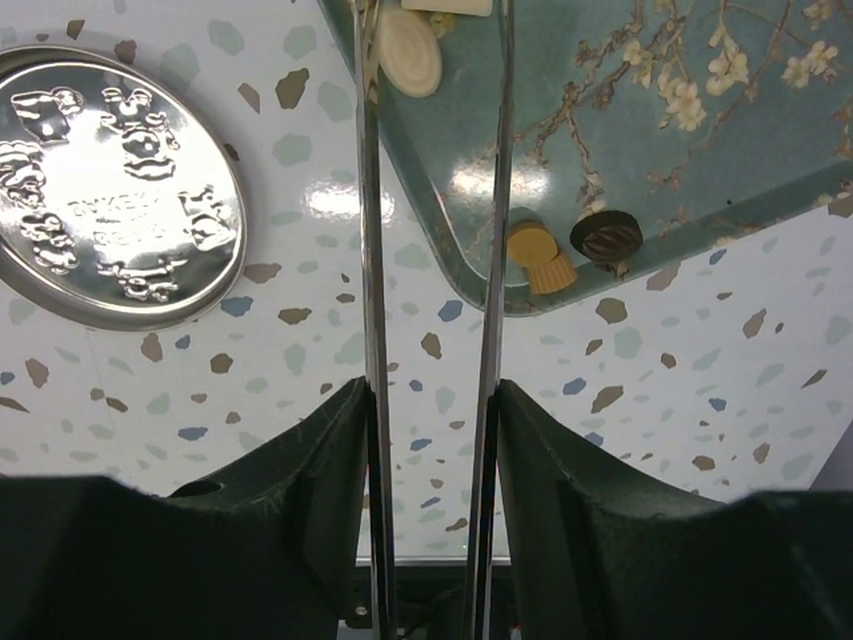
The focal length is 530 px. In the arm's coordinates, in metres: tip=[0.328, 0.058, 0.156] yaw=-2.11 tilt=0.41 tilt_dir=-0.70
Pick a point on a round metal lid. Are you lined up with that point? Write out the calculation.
Round metal lid: pixel (123, 216)
Spot straight below the gripper: (416, 235)
Offset right in the picture ≈ -0.148 m
Offset up in the picture ≈ 0.014 m
Picture right, in the arm's axes = (cos(yaw), sin(yaw)) = (cos(-2.11), sin(-2.11)) = (-0.513, -0.858)
Picture up, in the arm's axes = (-sin(yaw), cos(yaw)) = (0.858, -0.513)
Move = offset right * picture right + offset up * picture up = -0.148 * (-0.513, -0.858) + 0.014 * (0.858, -0.513) = (0.088, 0.120) m
Goal = tip + move = (0.328, 0.058) + (0.088, 0.120) = (0.416, 0.178) m
Distance to move = sqrt(0.088^2 + 0.120^2) = 0.149 m
Lined up (within 0.02 m)? 0.149 >= 0.02, so no
